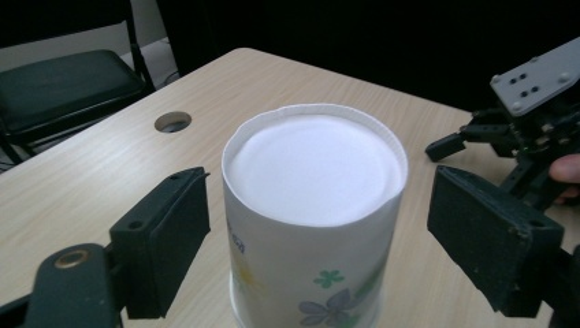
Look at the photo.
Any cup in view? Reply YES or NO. YES
